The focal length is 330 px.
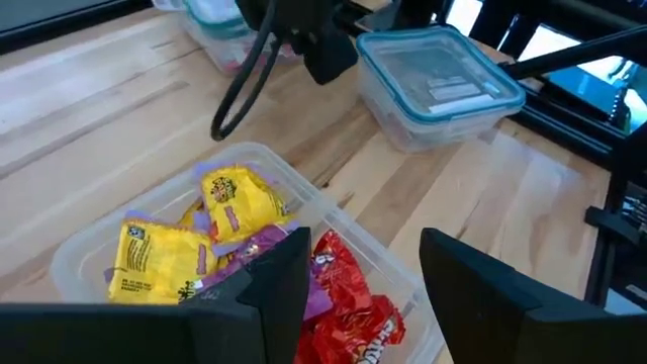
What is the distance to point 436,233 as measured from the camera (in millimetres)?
97

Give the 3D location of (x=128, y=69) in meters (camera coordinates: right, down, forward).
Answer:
(-0.288, -0.169, 0.472)

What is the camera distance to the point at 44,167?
354 millimetres

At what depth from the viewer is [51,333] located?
3.9 centimetres

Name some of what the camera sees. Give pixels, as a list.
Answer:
- clear rectangular plastic tub (70, 265)
- teal-rimmed clear lidded container (436, 75)

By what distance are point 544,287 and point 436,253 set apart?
28mm

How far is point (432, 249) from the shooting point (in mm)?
91

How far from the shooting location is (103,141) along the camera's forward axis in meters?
0.388

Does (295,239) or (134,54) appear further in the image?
(134,54)

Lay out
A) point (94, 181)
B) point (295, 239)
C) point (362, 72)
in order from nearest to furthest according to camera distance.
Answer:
point (295, 239)
point (94, 181)
point (362, 72)

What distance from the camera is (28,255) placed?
11.66 inches

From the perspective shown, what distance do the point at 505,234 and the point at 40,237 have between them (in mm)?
503

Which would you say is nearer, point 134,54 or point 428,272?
point 428,272

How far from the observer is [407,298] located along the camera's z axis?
329mm

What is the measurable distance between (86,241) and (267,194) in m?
0.144

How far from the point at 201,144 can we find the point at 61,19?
1.073ft

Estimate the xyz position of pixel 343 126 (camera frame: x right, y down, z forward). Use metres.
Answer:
(0.024, -0.084, 0.471)

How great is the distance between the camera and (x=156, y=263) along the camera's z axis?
244 mm
